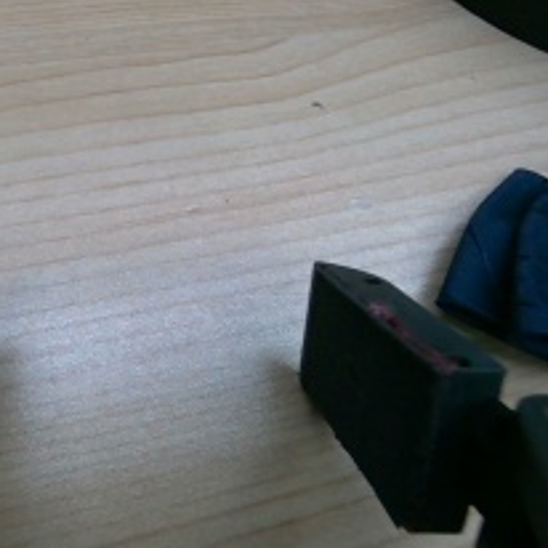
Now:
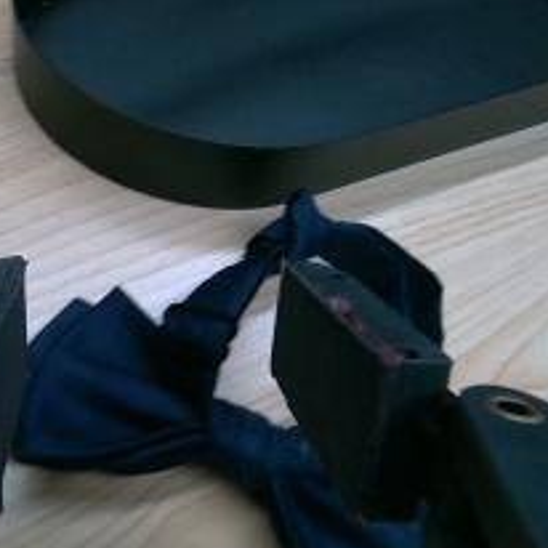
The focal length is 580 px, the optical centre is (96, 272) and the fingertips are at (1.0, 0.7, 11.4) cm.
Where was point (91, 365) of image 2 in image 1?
out of view
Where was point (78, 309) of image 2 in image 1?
[533, 182]
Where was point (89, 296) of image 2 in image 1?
[538, 170]
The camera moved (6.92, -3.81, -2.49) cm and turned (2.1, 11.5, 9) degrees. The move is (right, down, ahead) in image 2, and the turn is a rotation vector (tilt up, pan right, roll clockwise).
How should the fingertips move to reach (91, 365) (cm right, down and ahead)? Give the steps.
In image 1: out of view, so can't triangulate
Depth ≈ 14.8 cm
Right of the camera = (x − centre x) × depth ÷ focal length = (91 − 96) × 14.8 ÷ 580 = -0.1 cm
Down from the camera = (y − centre y) × depth ÷ focal length = (365 − 272) × 14.8 ÷ 580 = 2.4 cm
From the fingertips = (right, down, depth) − fingertips = (-0.1, 2.4, 14.8) − (1.0, 0.7, 11.4) = (-1.1, 1.7, 3.4) cm
If I closed now, would that point be between the fingertips? no
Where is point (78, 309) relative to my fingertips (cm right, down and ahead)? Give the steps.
In image 1: (533, 182)
Lens distortion: small
With the camera's turn undone = (533, 182) rotated by (-2.1, -11.5, -9) degrees = (356, 162)
Shift in x = 356 − 78 = 278 px
Pixels from centre = 356 − 96 = 260 px
Depth = (focal length × move right − pixels from centre × move ahead) ÷ shift = (580 × 6.92 − 260 × (-2.49)) ÷ 278 = (4013.6 − (-647.4)) ÷ 278 = 4661 ÷ 278 = 16.8 cm
Right of the camera = (x − centre x) × depth ÷ focal length = (78 − 96) × 16.8 ÷ 580 = -0.5 cm
Down from the camera = (y − centre y) × depth ÷ focal length = (309 − 272) × 16.8 ÷ 580 = 1.1 cm
From the fingertips = (right, down, depth) − fingertips = (-0.5, 1.1, 16.8) − (1.0, 0.7, 11.4) = (-1.5, 0.4, 5.4) cm
If I closed now, would that point be between the fingertips? no
